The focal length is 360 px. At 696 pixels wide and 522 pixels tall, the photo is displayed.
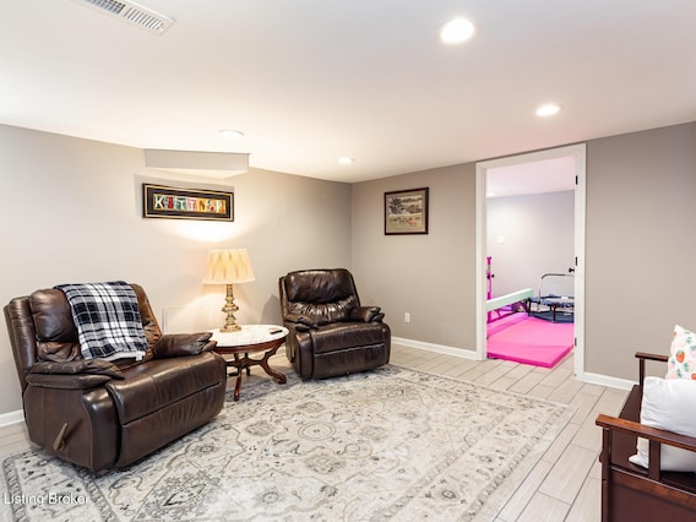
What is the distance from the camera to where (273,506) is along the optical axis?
179 cm

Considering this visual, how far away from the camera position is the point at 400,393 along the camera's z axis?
10.4 feet

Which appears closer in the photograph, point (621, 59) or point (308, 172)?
point (621, 59)

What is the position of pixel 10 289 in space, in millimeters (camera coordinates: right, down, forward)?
(-2555, 218, 2734)

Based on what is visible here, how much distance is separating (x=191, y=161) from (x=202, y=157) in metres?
0.11

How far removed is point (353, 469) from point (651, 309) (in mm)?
2882

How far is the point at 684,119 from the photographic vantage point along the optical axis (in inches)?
112

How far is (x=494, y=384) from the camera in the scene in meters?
3.42

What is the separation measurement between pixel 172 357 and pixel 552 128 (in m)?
3.50

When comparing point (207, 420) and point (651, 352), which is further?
point (651, 352)

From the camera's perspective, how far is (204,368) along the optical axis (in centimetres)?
253

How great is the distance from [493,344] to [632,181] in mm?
2460

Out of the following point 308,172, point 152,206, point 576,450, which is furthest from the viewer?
point 308,172

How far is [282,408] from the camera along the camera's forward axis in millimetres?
2898

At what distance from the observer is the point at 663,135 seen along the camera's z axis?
3.03 meters

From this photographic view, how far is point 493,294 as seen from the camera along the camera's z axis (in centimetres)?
804

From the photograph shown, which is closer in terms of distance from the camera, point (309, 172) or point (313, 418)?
point (313, 418)

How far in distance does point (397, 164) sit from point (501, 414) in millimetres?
2807

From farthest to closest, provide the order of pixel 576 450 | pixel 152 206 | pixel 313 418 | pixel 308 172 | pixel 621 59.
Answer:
pixel 308 172 → pixel 152 206 → pixel 313 418 → pixel 576 450 → pixel 621 59

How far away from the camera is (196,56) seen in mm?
1820

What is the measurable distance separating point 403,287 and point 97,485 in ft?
12.1

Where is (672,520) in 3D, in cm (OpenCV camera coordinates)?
(112, 90, 126)

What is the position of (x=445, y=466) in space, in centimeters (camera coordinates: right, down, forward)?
(57, 120, 212)
